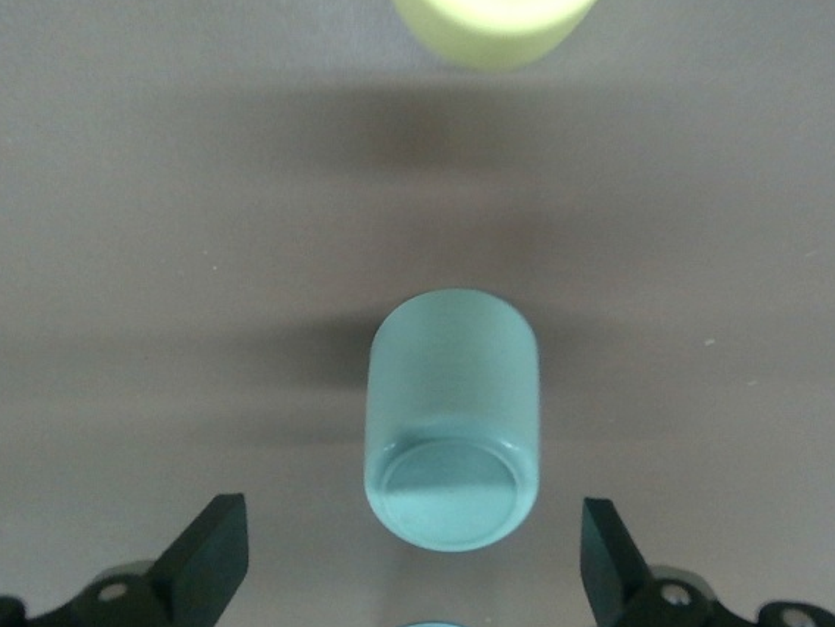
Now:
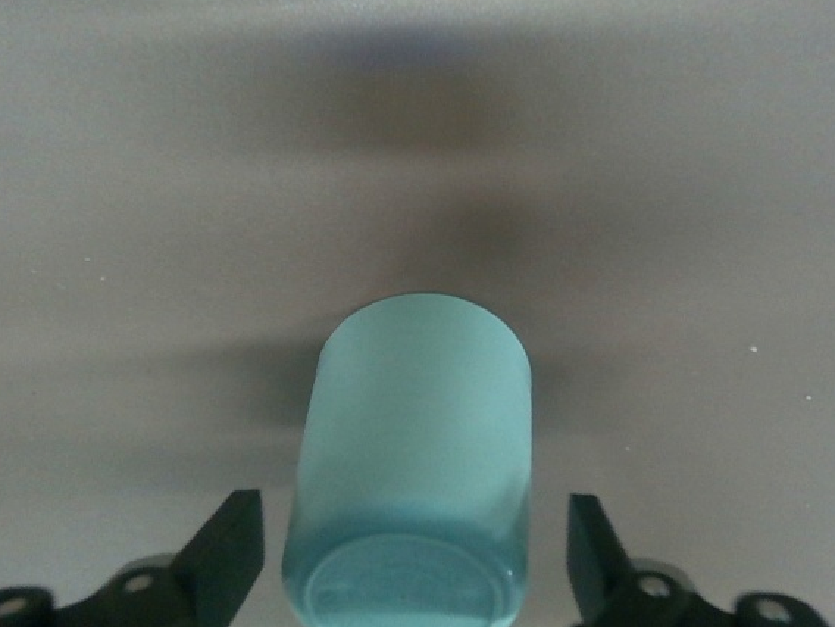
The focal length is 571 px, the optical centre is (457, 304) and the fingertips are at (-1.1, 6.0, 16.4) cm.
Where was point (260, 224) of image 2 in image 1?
[331, 231]
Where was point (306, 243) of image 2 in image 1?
[367, 247]
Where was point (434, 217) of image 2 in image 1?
[468, 229]
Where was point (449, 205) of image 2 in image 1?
[480, 220]
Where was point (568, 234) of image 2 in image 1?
[574, 245]
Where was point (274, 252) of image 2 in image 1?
[342, 253]
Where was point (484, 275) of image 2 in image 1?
[506, 275]
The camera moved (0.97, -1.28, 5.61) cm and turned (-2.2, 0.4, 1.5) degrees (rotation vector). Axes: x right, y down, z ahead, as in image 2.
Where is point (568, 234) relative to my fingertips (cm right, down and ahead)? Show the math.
In image 1: (574, 245)
Lens distortion: small
Corrected for the turn = (574, 245) rotated by (2.2, -0.4, -1.5) degrees = (569, 220)
Disparity in y = 220 - 234 = -14 px
Pixels from centre = 220 - 304 = -84 px
Depth = (focal length * move down - pixels from centre * move ahead) / disparity = (571 * (-1.28) - (-84) * 5.61) / (-14) = (-730.88 - (-471.24)) / (-14) = -259.64 / (-14) = 18.5 cm
Right of the camera = (x - centre x) * depth / focal length = (568 - 457) * 18.5 / 571 = 3.6 cm
Down from the camera = (y - centre y) * depth / focal length = (234 - 304) * 18.5 / 571 = -2.3 cm
From the fingertips = (right, down, depth) - fingertips = (3.6, -2.3, 18.5) - (-1.1, 6.0, 16.4) = (4.7, -8.3, 2.1) cm
Between the fingers? no
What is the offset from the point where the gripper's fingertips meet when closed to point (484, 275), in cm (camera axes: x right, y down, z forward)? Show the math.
In image 1: (506, 275)
Lens distortion: small
Corrected for the turn = (506, 275) rotated by (2.2, -0.4, -1.5) degrees = (501, 252)
Disparity in y = 252 - 275 = -23 px
Pixels from centre = 252 - 304 = -52 px
Depth = (focal length * move down - pixels from centre * move ahead) / disparity = (571 * (-1.28) - (-52) * 5.61) / (-23) = (-730.88 - (-291.72)) / (-23) = -439.16 / (-23) = 19.1 cm
Right of the camera = (x - centre x) * depth / focal length = (484 - 457) * 19.1 / 571 = 0.9 cm
Down from the camera = (y - centre y) * depth / focal length = (275 - 304) * 19.1 / 571 = -1.0 cm
From the fingertips = (right, down, depth) - fingertips = (0.9, -1.0, 19.1) - (-1.1, 6.0, 16.4) = (2.0, -7.0, 2.7) cm
Between the fingers? no
